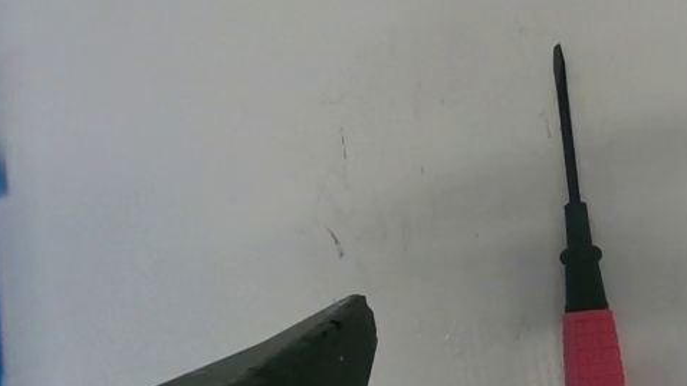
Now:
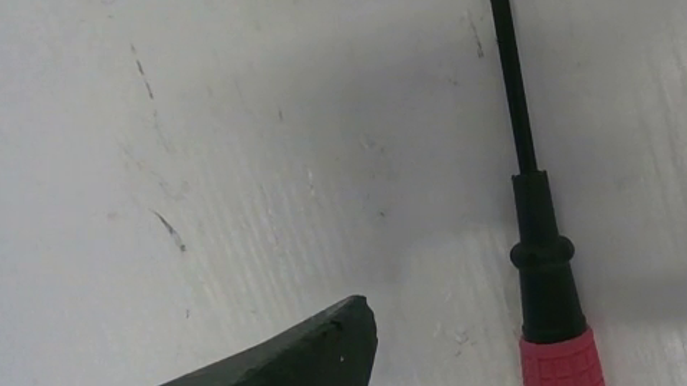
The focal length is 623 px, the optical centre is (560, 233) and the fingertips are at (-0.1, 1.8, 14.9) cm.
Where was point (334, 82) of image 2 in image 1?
[458, 150]
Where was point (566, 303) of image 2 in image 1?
[596, 286]
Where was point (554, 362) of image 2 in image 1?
[585, 323]
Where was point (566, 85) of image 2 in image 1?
[602, 152]
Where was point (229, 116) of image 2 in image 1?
[390, 169]
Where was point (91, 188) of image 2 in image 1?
[291, 212]
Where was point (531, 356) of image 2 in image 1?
[569, 320]
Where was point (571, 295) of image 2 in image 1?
[598, 284]
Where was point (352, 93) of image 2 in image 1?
[469, 157]
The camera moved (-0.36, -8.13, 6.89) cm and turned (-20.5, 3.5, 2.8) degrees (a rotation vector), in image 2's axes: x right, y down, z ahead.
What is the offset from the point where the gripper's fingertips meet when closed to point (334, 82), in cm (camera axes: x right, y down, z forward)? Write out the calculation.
Same point in image 1: (458, 150)
Lens distortion: small
With the camera's turn undone = (458, 150) rotated by (20.5, -3.5, -2.8) degrees = (392, -95)
Disparity in y = -95 − 82 = -177 px
Pixels from centre = -95 − 233 = -328 px
Depth = (focal length × move down − pixels from centre × move ahead) ÷ disparity = (623 × (-8.13) − (-328) × 6.89) ÷ (-177) = (-5064.99 − (-2259.92)) ÷ (-177) = -2805.07 ÷ (-177) = 15.8 cm
Right of the camera = (x − centre x) × depth ÷ focal length = (334 − 560) × 15.8 ÷ 623 = -5.7 cm
Down from the camera = (y − centre y) × depth ÷ focal length = (82 − 233) × 15.8 ÷ 623 = -3.8 cm
Offset = (right, down, depth) − fingertips = (-5.7, -3.8, 15.8) − (-0.1, 1.8, 14.9) = (-5.6, -5.6, 0.9) cm
Between the fingers? no
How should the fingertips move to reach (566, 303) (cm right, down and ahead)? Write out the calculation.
Same point in image 1: (596, 286)
Lens distortion: small
With the camera's turn undone = (596, 286) rotated by (20.5, -3.5, -2.8) degrees = (555, 58)
Disparity in y = 58 − 303 = -245 px
Pixels from centre = 58 − 233 = -175 px
Depth = (focal length × move down − pixels from centre × move ahead) ÷ disparity = (623 × (-8.13) − (-175) × 6.89) ÷ (-245) = (-5064.99 − (-1205.75)) ÷ (-245) = -3859.24 ÷ (-245) = 15.8 cm
Right of the camera = (x − centre x) × depth ÷ focal length = (566 − 560) × 15.8 ÷ 623 = 0.2 cm
Down from the camera = (y − centre y) × depth ÷ focal length = (303 − 233) × 15.8 ÷ 623 = 1.8 cm
Offset = (right, down, depth) − fingertips = (0.2, 1.8, 15.8) − (-0.1, 1.8, 14.9) = (0.3, 0.0, 0.9) cm
Between the fingers? maybe
